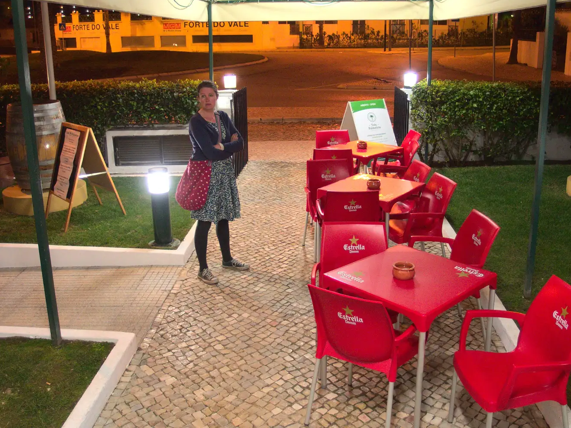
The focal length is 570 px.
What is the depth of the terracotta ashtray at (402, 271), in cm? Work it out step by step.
Edge pixels: (392, 270), (414, 270)
Physical size ~ 13.9 cm
Apparent size = 414 - 392 = 22 px
Distance from the camera = focal length * physical size / apparent size = 570 * 13.9 / 22 = 360.1 cm
